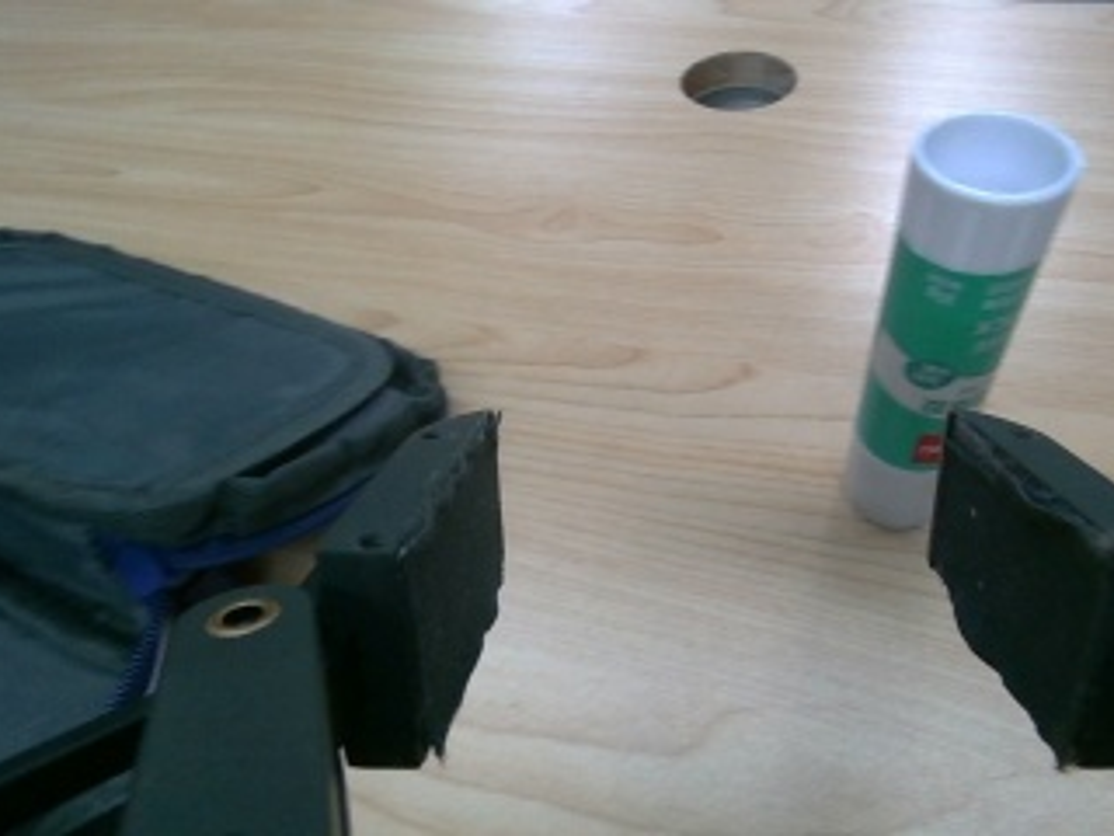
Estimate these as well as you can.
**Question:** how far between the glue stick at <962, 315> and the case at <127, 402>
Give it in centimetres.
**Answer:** 18.9 centimetres or so.

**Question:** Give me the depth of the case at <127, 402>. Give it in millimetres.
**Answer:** Looks like 182 millimetres.

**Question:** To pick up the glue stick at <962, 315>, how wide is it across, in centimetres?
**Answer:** I'd put it at 2.4 centimetres.

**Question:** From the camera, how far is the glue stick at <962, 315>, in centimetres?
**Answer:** It's 13.1 centimetres away.

